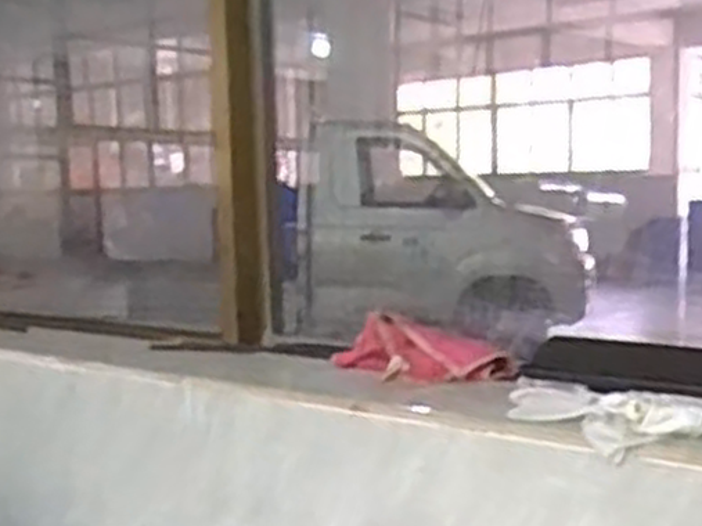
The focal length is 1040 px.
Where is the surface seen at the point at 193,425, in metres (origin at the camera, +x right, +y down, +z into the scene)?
(-0.153, 0.159, 1.013)

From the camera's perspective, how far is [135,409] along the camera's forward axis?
1.062m

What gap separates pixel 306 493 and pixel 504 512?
0.220m

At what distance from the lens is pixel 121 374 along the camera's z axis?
3.535ft

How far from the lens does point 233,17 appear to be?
1103 millimetres

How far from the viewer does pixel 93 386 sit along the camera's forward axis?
1111mm

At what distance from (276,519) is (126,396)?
0.707 feet

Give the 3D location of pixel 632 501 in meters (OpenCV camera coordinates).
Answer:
(0.192, 0.163, 0.686)

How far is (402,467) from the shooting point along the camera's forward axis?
32.88 inches

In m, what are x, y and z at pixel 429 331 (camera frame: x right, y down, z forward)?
(0.071, 0.062, 0.932)

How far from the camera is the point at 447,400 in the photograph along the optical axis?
842 millimetres

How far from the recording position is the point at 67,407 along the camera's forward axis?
3.913ft

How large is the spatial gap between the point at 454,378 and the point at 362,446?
4.00 inches

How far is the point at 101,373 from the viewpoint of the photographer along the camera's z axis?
108.8 centimetres

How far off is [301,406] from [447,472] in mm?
164

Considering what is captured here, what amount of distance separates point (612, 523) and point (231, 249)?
1.889 ft

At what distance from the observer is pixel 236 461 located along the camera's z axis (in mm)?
981
